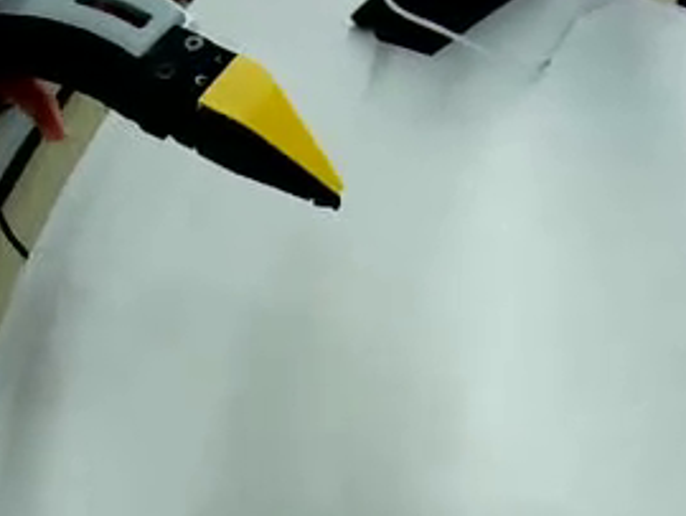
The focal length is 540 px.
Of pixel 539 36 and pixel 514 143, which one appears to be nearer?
pixel 514 143

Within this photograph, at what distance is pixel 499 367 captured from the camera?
213 mm

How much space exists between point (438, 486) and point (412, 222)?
128 mm

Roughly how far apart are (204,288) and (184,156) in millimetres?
102

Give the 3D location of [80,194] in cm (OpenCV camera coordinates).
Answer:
(-16.0, -4.8, 30.6)

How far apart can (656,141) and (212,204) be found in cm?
26.7

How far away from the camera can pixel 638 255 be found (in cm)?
24.5

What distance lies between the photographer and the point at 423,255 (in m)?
0.250

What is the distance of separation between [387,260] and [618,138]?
0.568 feet

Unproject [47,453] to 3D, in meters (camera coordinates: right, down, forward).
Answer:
(-0.137, 0.079, 0.208)

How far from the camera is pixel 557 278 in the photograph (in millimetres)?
238

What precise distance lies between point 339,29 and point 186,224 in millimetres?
205

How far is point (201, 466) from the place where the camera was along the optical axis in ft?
0.651

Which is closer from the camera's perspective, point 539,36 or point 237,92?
point 237,92

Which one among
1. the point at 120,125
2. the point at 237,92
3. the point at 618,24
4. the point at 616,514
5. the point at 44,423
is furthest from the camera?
the point at 618,24

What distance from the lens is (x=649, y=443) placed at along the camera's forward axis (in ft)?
0.614

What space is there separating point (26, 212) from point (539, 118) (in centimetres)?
154.8

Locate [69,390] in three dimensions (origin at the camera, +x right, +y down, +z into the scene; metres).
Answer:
(-0.129, 0.054, 0.226)

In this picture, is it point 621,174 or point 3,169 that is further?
point 3,169

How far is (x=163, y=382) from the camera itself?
223 millimetres

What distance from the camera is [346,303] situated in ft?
0.780

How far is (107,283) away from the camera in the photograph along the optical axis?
0.260 m

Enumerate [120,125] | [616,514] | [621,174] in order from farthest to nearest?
1. [120,125]
2. [621,174]
3. [616,514]
